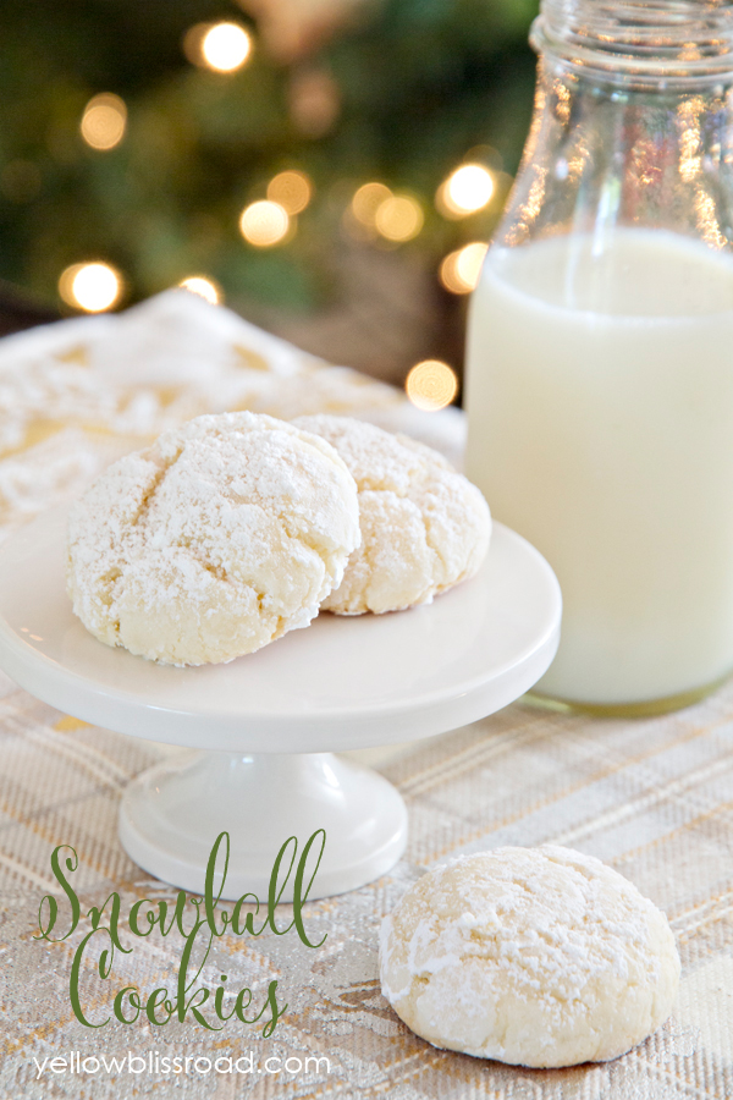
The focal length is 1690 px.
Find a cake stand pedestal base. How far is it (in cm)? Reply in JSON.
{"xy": [262, 820], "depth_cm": 30.7}
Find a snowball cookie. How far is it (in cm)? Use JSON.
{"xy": [529, 958], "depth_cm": 26.1}
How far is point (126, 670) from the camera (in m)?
0.28
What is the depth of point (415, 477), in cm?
31.0
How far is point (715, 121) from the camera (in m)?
0.34
